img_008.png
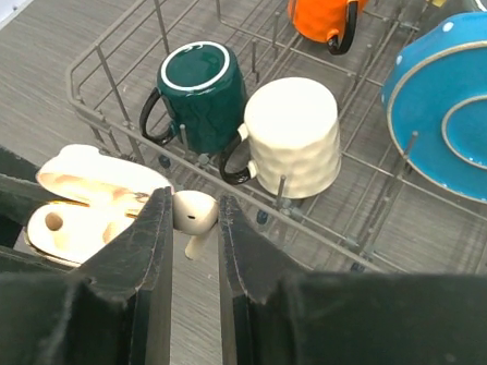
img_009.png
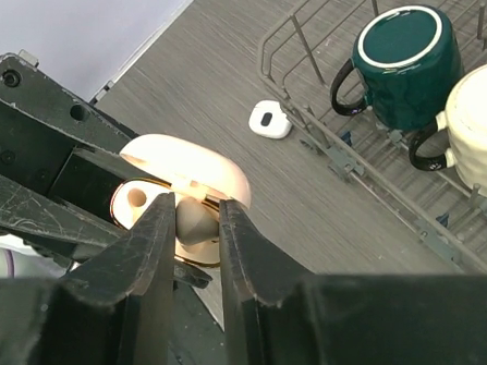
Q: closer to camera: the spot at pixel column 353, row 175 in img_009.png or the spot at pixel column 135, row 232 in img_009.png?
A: the spot at pixel column 135, row 232 in img_009.png
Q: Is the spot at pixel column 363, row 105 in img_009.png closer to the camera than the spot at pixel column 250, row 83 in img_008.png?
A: yes
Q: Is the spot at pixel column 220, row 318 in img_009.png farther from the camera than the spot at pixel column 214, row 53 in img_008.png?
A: yes
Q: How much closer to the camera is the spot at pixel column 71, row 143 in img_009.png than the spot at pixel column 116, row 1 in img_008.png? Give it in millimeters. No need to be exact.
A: 429mm
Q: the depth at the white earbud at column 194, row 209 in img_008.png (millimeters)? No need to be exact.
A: 146mm
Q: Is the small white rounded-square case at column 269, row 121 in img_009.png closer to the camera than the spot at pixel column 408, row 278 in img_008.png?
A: no
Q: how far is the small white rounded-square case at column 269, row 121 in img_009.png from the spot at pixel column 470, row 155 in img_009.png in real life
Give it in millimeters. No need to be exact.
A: 228mm
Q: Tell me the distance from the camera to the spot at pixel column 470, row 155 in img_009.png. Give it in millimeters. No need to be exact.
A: 340mm
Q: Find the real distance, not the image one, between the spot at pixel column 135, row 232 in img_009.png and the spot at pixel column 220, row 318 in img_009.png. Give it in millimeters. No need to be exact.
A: 396mm
